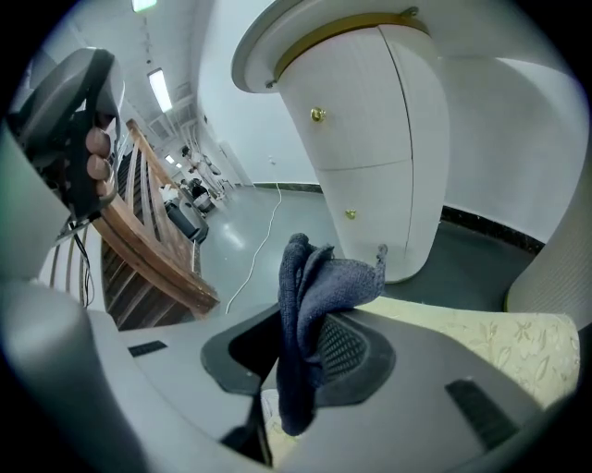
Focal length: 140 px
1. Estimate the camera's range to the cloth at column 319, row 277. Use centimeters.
I'd estimate 9.8 cm.
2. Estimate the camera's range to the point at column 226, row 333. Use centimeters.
I'd estimate 5.8 cm.
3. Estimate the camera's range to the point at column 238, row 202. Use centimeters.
I'd estimate 238.3 cm.
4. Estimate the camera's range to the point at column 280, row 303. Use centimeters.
I'd estimate 9.5 cm.
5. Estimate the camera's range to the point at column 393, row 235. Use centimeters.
I'd estimate 33.0 cm.
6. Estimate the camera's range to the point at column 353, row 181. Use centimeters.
I'd estimate 27.7 cm.
